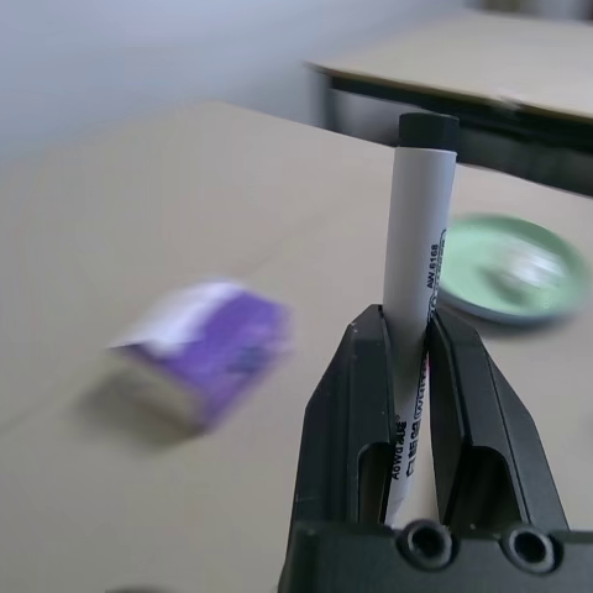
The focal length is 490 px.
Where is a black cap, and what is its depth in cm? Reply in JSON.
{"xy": [424, 130], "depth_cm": 10.3}
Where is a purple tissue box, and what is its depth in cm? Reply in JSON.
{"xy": [211, 339], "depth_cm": 42.1}
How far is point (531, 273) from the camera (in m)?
0.568
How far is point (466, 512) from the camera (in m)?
0.088
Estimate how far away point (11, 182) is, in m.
0.802
